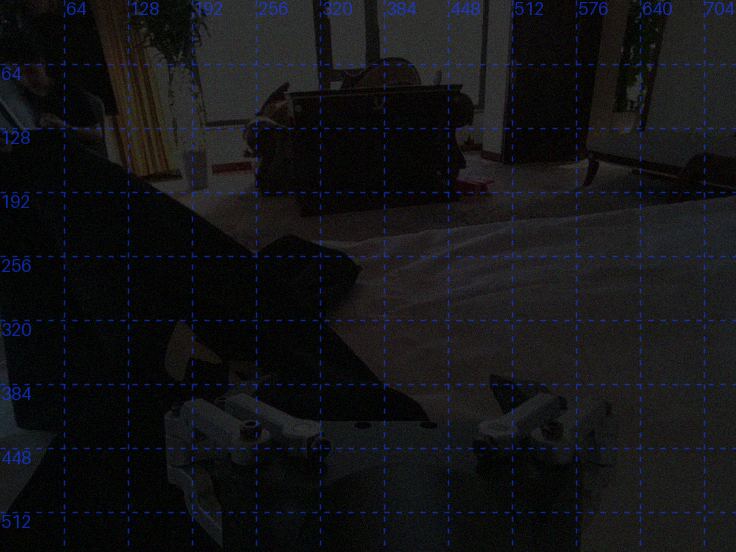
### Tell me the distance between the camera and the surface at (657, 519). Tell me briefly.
Maybe 225 mm.

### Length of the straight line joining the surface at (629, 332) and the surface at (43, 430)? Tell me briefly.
About 443 mm.

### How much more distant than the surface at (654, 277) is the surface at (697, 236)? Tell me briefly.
Close to 125 mm.

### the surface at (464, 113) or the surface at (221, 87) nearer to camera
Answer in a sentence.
The surface at (464, 113) is in front.

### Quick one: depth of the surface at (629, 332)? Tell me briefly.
Close to 369 mm.

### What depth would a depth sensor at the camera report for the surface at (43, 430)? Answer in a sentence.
The depth is 297 mm.

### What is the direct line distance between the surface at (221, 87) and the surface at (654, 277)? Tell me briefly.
approx 4772 mm

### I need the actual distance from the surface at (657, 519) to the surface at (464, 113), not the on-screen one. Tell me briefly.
Close to 3456 mm.

